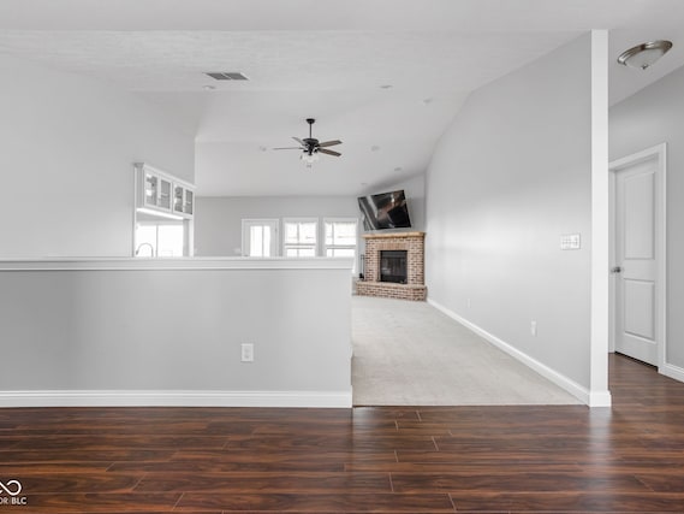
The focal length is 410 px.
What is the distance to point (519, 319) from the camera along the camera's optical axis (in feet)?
13.1

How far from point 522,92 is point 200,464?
4.05m

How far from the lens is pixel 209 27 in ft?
9.33

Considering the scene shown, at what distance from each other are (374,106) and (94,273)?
14.1ft

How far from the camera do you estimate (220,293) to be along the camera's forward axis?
2.81m

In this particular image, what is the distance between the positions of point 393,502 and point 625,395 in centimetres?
229

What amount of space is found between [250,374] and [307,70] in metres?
2.78

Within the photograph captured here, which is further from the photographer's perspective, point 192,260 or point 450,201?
point 450,201

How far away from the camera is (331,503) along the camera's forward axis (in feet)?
5.61

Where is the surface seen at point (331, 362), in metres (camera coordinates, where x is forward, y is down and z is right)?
(2.77, 0.71, -0.07)

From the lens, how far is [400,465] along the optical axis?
2.00 m

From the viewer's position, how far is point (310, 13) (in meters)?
2.65

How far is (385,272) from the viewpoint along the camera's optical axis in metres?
10.4

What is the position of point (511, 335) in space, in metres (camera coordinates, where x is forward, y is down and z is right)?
(4.18, 0.80, 1.75)

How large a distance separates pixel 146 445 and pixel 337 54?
320 cm

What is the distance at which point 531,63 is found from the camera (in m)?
3.77

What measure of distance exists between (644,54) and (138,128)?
486 centimetres

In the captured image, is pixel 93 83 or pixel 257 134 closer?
pixel 93 83

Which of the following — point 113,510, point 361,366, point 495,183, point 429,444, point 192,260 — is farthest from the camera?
point 495,183

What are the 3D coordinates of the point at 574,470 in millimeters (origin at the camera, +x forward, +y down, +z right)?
(1939, 1020, 1114)

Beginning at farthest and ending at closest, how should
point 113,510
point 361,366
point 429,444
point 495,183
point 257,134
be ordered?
1. point 257,134
2. point 495,183
3. point 361,366
4. point 429,444
5. point 113,510

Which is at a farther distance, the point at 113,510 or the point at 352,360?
the point at 352,360

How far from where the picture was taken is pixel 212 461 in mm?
2060
